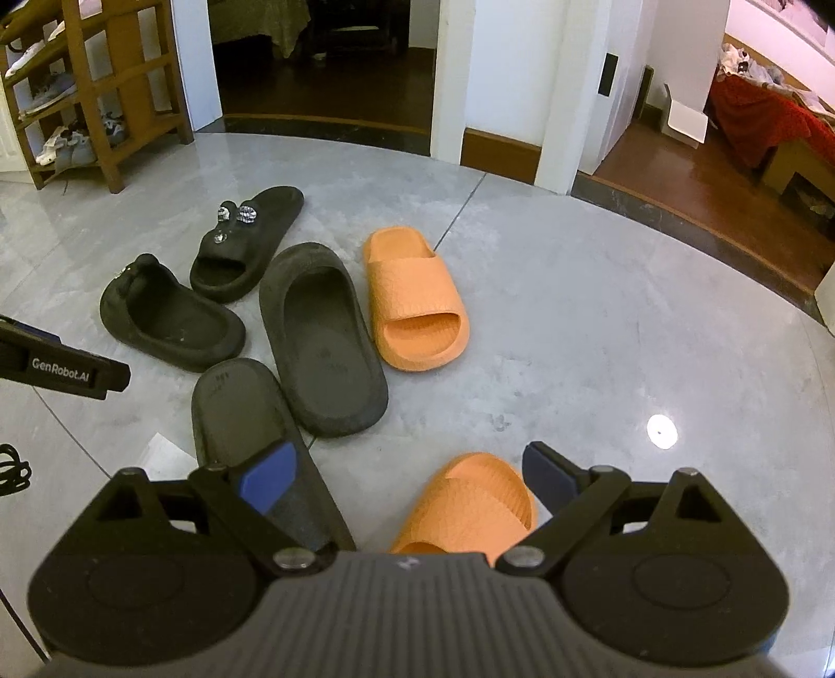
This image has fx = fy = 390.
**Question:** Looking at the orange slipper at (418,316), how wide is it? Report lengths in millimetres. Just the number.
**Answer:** 93

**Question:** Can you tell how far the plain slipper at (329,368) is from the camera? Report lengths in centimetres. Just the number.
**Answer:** 37.0

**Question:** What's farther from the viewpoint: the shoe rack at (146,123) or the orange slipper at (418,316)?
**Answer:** shoe rack

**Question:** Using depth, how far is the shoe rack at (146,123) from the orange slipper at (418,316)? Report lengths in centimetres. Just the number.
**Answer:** 88.6

